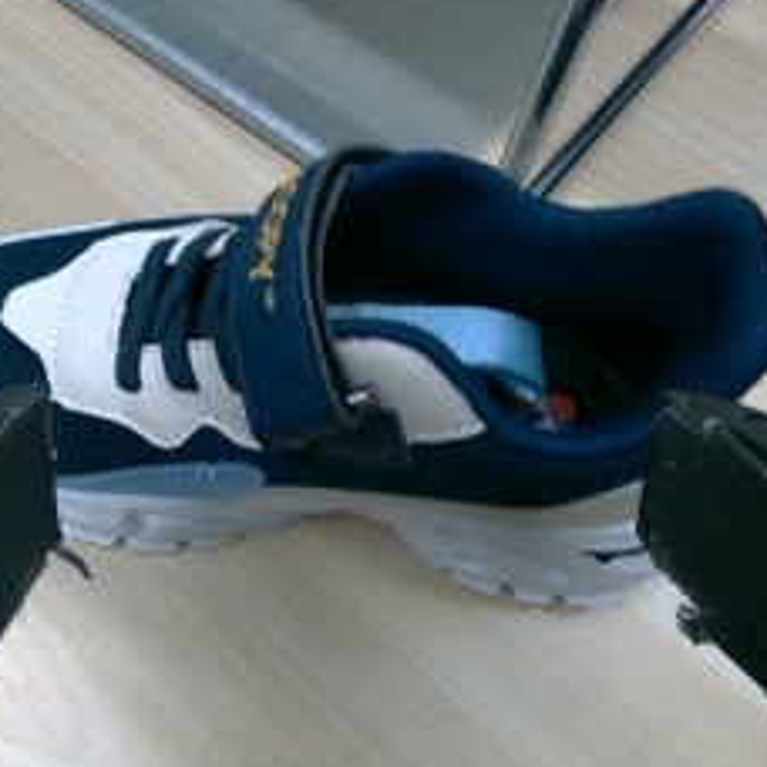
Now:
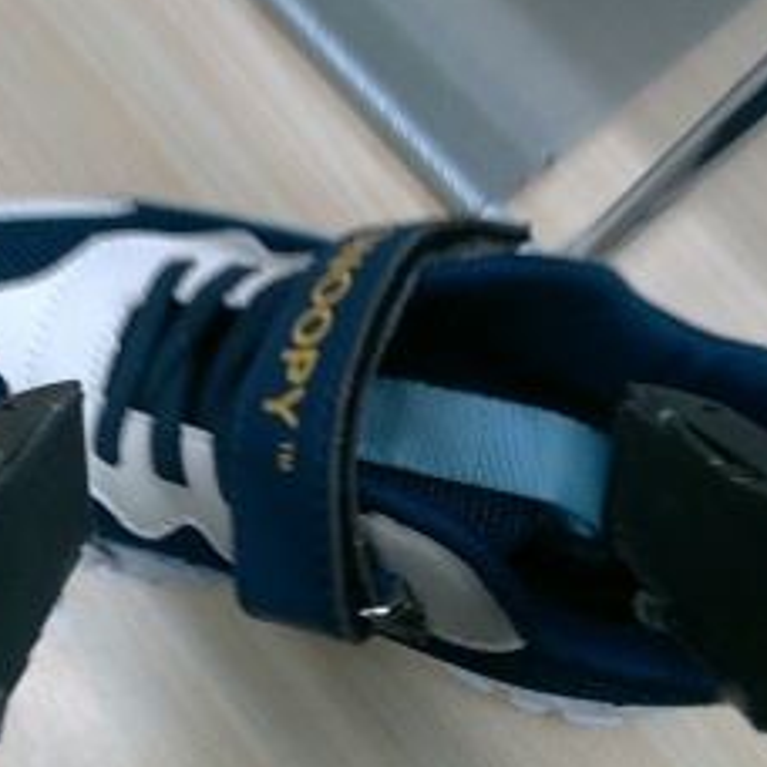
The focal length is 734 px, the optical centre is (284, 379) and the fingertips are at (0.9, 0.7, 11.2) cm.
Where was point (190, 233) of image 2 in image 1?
[170, 226]
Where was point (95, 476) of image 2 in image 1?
[122, 405]
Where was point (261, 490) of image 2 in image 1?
[257, 340]
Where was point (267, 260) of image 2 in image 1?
[231, 226]
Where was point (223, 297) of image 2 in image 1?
[205, 251]
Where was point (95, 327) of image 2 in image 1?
[106, 301]
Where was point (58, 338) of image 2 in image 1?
[77, 314]
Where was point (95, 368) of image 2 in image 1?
[110, 329]
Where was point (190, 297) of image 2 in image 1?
[178, 258]
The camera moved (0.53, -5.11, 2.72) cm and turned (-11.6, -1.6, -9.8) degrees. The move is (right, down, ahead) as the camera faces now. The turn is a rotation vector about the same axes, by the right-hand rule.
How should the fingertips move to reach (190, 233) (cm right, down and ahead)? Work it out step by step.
In image 1: (170, 226)
Lens distortion: small
With the camera's turn undone = (170, 226) rotated by (11.6, 1.6, 9.8) degrees = (226, 46)
Parallax in y = 46 - 233 = -187 px
Pixels from centre = 46 - 379 = -333 px
Depth = (focal length · move down - pixels from centre · move ahead) / parallax = (734 · (-5.11) - (-333) · 2.72) / (-187) = (-3750.74 - (-905.76)) / (-187) = -2844.98 / (-187) = 15.2 cm
Right of the camera = (x - centre x) · depth / focal length = (190 - 284) · 15.2 / 734 = -1.9 cm
Down from the camera = (y - centre y) · depth / focal length = (233 - 379) · 15.2 / 734 = -3.0 cm
Offset = (right, down, depth) - fingertips = (-1.9, -3.0, 15.2) - (0.9, 0.7, 11.2) = (-2.8, -3.7, 4.0) cm
Is that point where the fingertips would close? no
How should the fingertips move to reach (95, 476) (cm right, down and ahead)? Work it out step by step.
In image 1: (122, 405)
Lens distortion: small
With the camera's turn undone = (122, 405) rotated by (11.6, 1.6, 9.8) degrees = (151, 229)
Parallax in y = 229 - 476 = -247 px
Pixels from centre = 229 - 379 = -150 px
Depth = (focal length · move down - pixels from centre · move ahead) / parallax = (734 · (-5.11) - (-150) · 2.72) / (-247) = (-3750.74 - (-408)) / (-247) = -3342.74 / (-247) = 13.5 cm
Right of the camera = (x - centre x) · depth / focal length = (95 - 284) · 13.5 / 734 = -3.5 cm
Down from the camera = (y - centre y) · depth / focal length = (476 - 379) · 13.5 / 734 = 1.8 cm
Offset = (right, down, depth) - fingertips = (-3.5, 1.8, 13.5) - (0.9, 0.7, 11.2) = (-4.4, 1.1, 2.3) cm
Is that point where the fingertips would close? no
